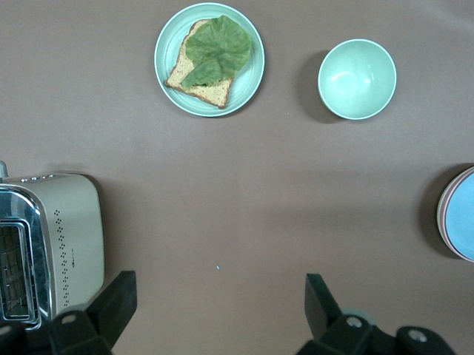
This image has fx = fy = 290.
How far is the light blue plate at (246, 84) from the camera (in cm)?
52.7
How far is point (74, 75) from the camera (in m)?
0.540
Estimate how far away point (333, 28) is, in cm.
53.0
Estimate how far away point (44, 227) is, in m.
0.399
